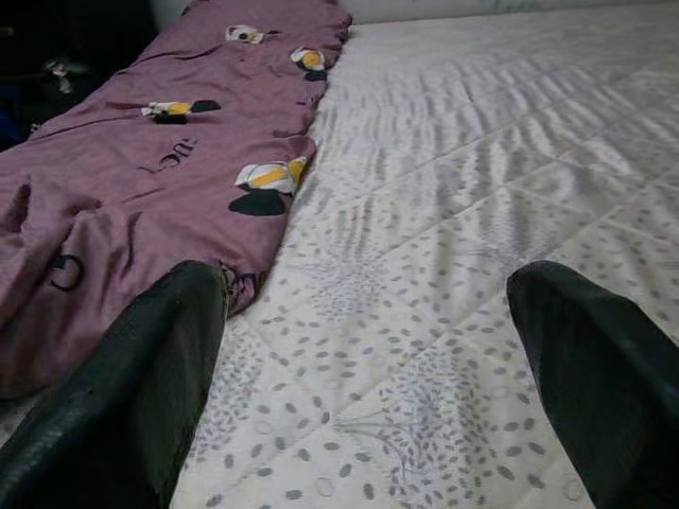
Weighing pixel column 179, row 278 against pixel column 294, row 474 for camera distance, the nearer is pixel column 179, row 278.
The range from the camera to pixel column 433, row 126 is 59.8 cm.
Depth-wise, pixel column 218, row 302 exceeds pixel column 592, row 480 by 2.0 cm.
The distance from the camera to pixel column 552, row 354 is 8.6 cm.
From the lens, pixel column 403, row 460 is about 23.1 cm away.
Pixel column 592, row 480 lies at a distance from pixel column 218, row 302 of about 7.8 cm.
